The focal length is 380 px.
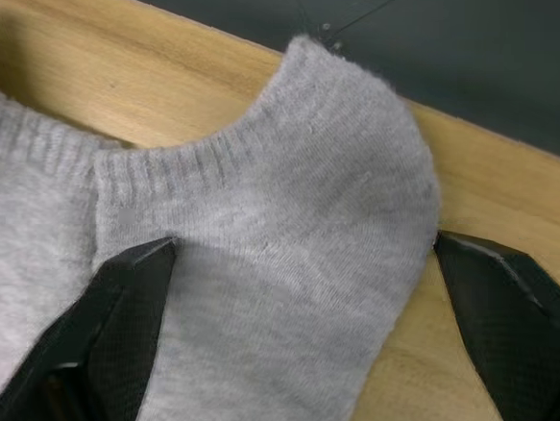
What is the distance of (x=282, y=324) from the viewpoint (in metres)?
0.102

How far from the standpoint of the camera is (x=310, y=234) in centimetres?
9.7

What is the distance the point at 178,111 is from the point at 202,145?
20 mm

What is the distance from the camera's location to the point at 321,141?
0.092m

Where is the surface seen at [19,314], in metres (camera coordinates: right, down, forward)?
(-0.074, 0.029, 0.104)

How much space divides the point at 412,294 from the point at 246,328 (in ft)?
0.152

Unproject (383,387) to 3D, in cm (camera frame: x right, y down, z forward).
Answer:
(3.0, 5.2, 11.0)

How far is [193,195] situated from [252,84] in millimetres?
34

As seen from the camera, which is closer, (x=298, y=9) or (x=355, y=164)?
(x=355, y=164)

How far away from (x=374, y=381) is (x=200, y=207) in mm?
72

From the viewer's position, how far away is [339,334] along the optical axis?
101mm

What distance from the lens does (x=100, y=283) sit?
0.232 ft

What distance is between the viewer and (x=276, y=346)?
0.337 ft

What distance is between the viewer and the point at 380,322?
0.329 ft

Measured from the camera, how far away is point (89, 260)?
0.103 m

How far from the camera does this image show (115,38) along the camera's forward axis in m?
0.114

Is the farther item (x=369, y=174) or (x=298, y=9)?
(x=298, y=9)

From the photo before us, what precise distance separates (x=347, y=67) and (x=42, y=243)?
9.4 centimetres

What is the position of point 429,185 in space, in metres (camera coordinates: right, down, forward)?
(0.037, -0.006, 0.093)

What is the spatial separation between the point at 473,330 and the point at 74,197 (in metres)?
0.105
